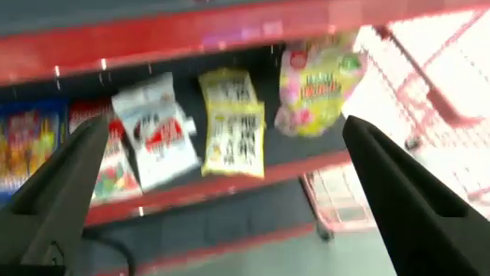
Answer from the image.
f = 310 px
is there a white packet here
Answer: yes
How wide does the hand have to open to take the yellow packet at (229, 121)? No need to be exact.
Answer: Around 12 cm across.
